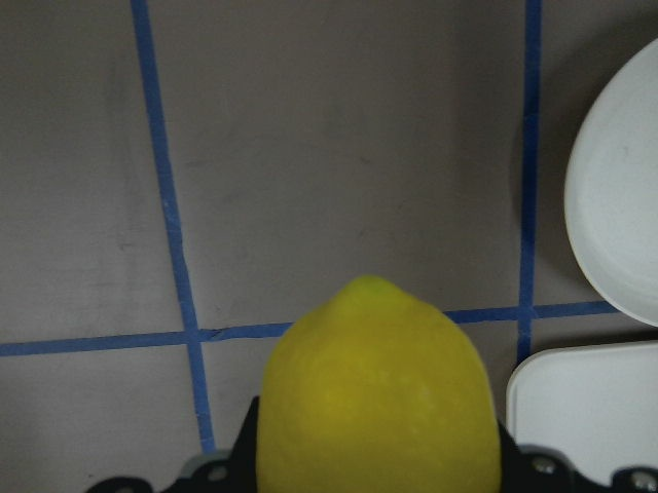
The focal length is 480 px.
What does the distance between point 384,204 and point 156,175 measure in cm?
14.9

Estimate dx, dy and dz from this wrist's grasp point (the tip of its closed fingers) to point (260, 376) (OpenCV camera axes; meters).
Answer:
(-0.063, 0.037, 0.187)

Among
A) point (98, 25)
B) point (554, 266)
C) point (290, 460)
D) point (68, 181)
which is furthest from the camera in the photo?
point (554, 266)

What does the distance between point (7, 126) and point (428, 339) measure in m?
0.310

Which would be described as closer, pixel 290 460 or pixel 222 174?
pixel 290 460

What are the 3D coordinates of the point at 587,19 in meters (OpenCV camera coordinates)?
(0.157, -0.140, 0.292)

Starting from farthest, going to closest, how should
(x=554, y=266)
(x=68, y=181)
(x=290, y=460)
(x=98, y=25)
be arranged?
1. (x=554, y=266)
2. (x=68, y=181)
3. (x=98, y=25)
4. (x=290, y=460)

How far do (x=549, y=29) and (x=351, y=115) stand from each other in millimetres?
132

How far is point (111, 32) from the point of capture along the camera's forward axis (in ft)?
0.938

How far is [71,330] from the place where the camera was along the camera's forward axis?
0.334m

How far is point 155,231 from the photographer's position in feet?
1.042

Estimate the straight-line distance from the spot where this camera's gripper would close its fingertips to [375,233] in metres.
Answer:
0.176

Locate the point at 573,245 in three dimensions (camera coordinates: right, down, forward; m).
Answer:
(0.152, 0.000, 0.301)

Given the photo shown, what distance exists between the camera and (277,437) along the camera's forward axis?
102 millimetres

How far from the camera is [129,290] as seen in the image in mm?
327

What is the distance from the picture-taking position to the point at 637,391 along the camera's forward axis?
0.358 meters

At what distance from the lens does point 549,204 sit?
0.321m

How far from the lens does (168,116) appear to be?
0.299m

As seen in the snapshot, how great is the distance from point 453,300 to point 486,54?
6.39 inches

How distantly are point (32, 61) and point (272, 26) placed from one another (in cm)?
14.8

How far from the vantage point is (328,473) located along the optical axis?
104 mm

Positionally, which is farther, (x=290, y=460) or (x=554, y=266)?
(x=554, y=266)

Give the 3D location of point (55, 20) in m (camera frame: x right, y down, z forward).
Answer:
(-0.165, -0.135, 0.283)

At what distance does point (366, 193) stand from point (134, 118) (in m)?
0.154

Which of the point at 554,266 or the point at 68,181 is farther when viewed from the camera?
the point at 554,266

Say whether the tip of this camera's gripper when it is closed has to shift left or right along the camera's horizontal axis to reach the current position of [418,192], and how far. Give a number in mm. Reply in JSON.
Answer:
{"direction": "right", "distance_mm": 46}

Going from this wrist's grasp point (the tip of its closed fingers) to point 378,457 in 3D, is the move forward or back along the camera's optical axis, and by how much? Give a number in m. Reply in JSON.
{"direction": "back", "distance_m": 0.062}
